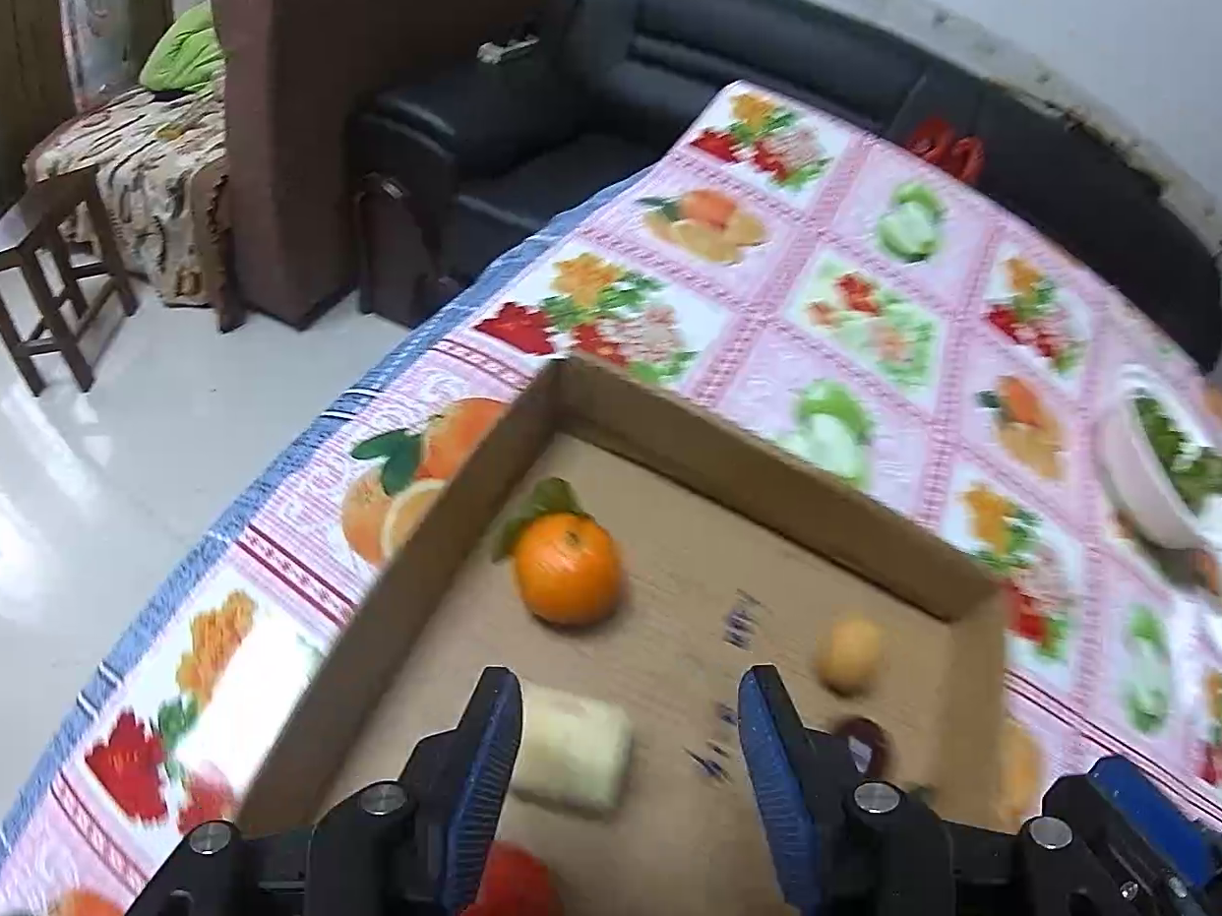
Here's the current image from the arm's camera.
**From the camera's view, does putting your hand on the left side of the tan round fruit at [852, 645] and pushing move the tan round fruit at [852, 645] toward the small orange at [568, 561]?**
no

**If the small orange at [568, 561] stays put and the tan round fruit at [852, 645] is nudged so they separate, which way is the tan round fruit at [852, 645] nudged, left or right, as the camera sees it?**
right

